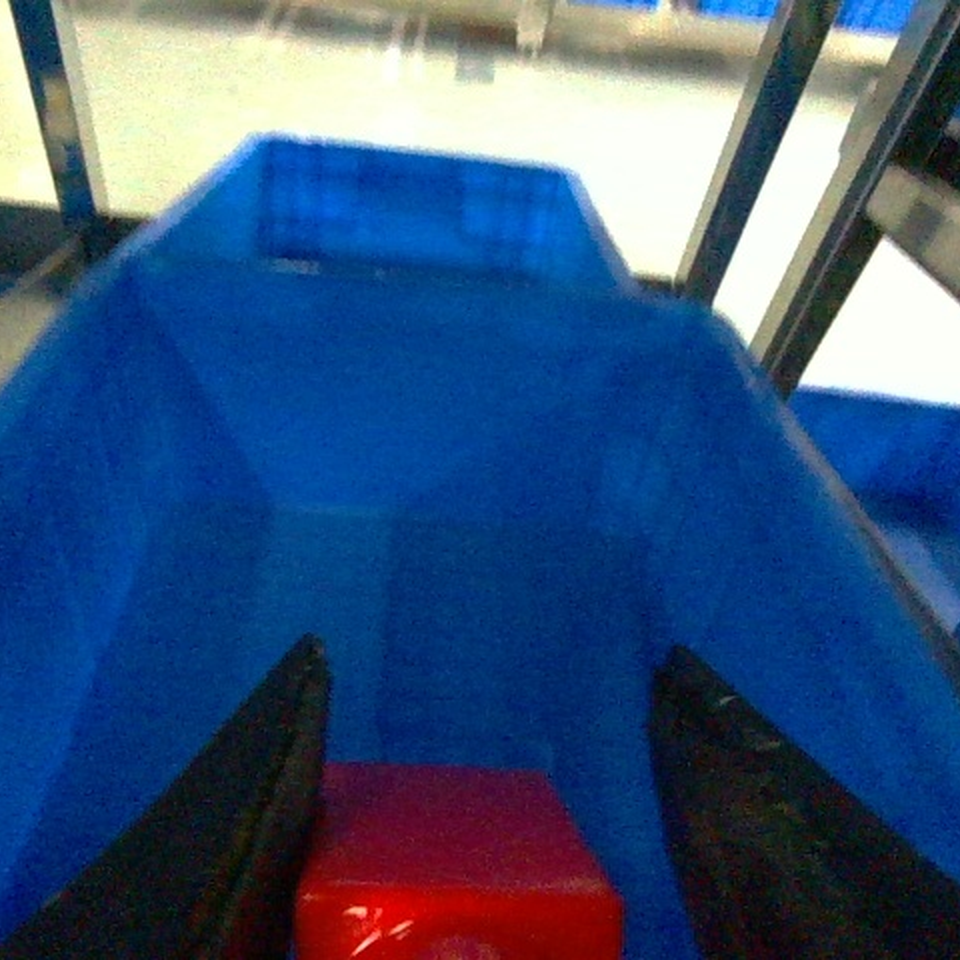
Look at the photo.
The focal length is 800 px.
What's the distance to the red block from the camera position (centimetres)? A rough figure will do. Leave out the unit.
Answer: 8
